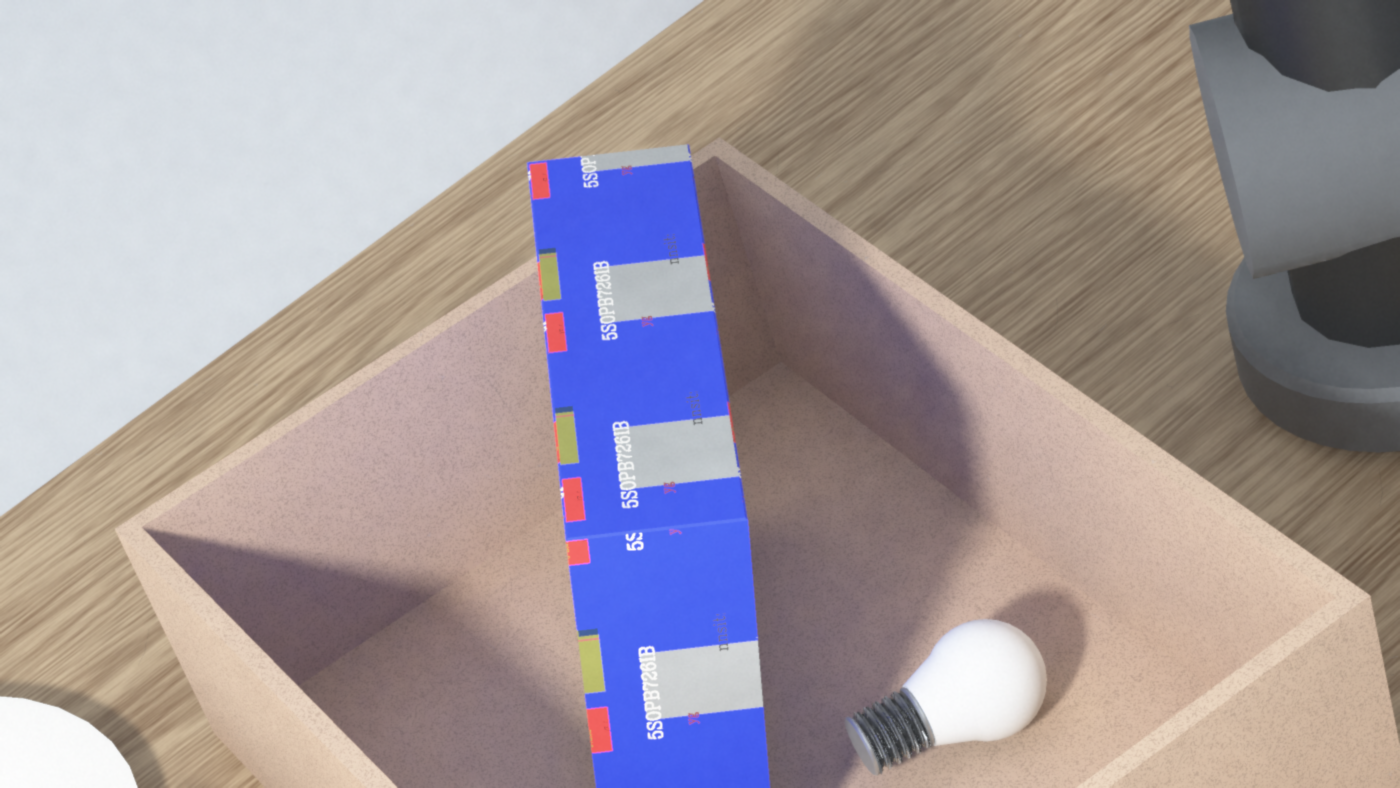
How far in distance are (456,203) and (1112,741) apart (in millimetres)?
499

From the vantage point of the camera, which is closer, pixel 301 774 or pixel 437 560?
pixel 301 774

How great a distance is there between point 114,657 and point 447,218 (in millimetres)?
288

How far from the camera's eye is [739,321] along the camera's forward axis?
168.3 cm

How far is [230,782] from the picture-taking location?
1606 mm

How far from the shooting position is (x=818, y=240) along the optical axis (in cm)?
158.8

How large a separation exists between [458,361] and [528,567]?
0.334 feet

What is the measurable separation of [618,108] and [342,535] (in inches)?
13.64

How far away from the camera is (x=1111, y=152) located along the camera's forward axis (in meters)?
1.761

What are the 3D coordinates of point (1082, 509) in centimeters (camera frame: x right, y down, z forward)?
(14.6, 4.4, 151.2)

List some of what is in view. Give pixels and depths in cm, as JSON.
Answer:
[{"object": "box", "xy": [648, 474], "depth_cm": 137.3}]

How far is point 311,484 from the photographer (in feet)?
5.213

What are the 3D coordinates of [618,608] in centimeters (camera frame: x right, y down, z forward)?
(-2.8, 7.5, 137.4)

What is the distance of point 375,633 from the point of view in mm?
1645

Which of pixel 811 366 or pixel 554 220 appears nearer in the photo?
pixel 554 220

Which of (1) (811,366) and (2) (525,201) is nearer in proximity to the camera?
(1) (811,366)

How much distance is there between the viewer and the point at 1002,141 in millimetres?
1786

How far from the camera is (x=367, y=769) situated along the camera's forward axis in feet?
4.655
